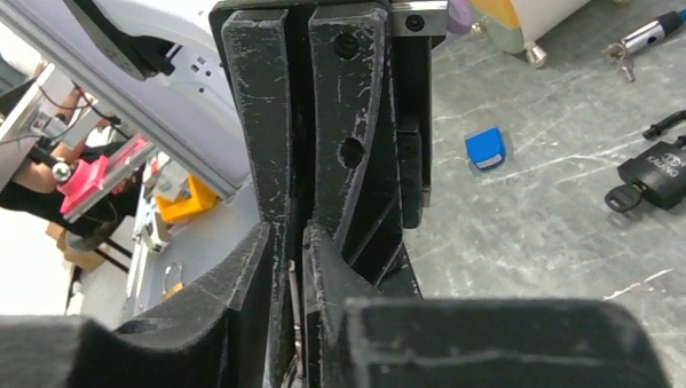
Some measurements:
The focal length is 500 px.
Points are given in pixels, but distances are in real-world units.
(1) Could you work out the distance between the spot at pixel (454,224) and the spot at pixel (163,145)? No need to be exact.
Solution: 530 millimeters.
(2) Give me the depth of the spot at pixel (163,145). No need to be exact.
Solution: 858 millimeters.
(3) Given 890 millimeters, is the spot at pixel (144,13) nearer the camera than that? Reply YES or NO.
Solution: YES.
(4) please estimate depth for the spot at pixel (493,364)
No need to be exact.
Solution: 32 millimeters.
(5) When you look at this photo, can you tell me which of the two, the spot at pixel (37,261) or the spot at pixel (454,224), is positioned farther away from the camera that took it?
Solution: The spot at pixel (37,261).
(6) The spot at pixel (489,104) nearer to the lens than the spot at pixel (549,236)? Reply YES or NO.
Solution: NO.
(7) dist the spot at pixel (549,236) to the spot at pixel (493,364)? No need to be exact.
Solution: 533 millimeters.
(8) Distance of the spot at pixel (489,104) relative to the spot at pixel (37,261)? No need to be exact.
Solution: 2877 millimeters.
